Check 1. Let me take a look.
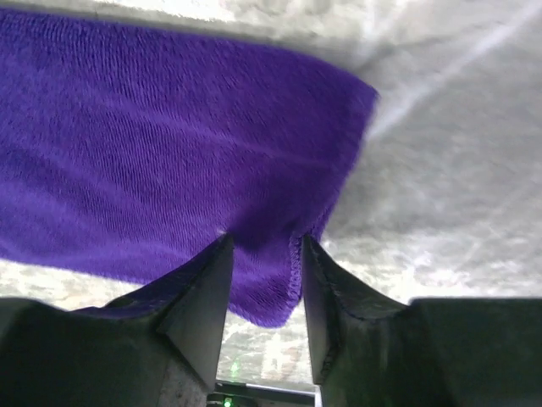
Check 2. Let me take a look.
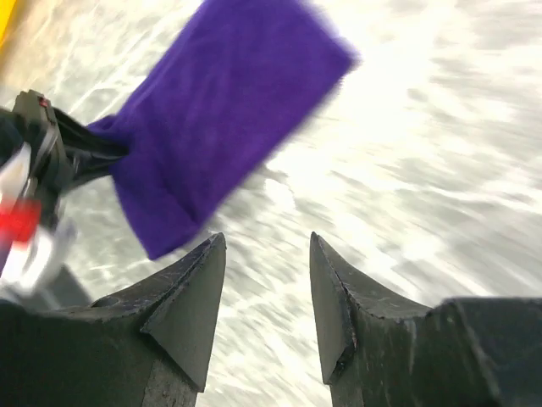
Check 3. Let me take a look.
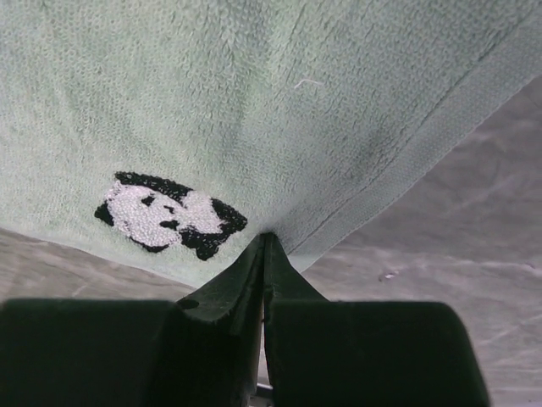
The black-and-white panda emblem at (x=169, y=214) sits 137 millimeters from the camera.
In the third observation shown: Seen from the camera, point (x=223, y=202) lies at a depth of 129 millimeters.
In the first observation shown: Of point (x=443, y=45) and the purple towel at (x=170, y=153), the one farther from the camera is the purple towel at (x=170, y=153).
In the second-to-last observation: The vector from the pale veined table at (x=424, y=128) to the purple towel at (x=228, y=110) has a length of 174 millimeters.
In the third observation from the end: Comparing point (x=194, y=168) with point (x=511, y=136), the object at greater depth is point (x=194, y=168).
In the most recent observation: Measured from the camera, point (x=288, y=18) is 78 millimeters away.
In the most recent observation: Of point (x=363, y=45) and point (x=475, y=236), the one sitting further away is point (x=475, y=236).
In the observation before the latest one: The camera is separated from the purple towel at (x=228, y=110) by 316 millimeters.
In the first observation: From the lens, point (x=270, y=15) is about 84 millimeters away.
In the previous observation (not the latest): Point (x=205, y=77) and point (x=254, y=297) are 221 millimeters apart.
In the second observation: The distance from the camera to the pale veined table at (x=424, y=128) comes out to 258 millimeters.
